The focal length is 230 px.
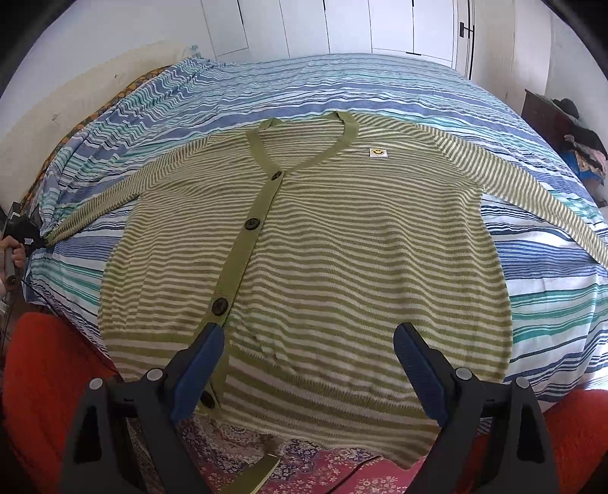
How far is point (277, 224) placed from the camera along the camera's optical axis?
219 mm

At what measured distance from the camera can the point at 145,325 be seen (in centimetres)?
17.8

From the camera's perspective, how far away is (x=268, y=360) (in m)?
0.145

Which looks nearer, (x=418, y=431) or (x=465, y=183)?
(x=418, y=431)

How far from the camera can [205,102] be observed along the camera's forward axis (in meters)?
0.664

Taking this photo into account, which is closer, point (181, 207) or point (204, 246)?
point (204, 246)

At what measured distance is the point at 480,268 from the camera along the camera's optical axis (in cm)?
15.8

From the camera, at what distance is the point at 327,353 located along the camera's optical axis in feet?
0.458

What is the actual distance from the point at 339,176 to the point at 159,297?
0.233 meters

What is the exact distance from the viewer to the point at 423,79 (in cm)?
58.6

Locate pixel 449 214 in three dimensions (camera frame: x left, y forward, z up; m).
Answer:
(-0.141, 0.199, 0.046)

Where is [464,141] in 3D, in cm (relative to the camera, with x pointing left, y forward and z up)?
(-26.4, 28.8, 20.0)

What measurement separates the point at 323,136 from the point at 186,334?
0.337 m

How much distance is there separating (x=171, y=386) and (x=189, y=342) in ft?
0.375

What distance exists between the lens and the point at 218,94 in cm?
70.3

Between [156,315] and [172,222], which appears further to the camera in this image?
[172,222]

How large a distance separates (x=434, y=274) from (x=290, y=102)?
0.531 meters

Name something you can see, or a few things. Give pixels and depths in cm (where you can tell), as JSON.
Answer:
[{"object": "dresser", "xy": [541, 116]}, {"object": "patterned red rug", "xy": [304, 456], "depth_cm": 44.5}]
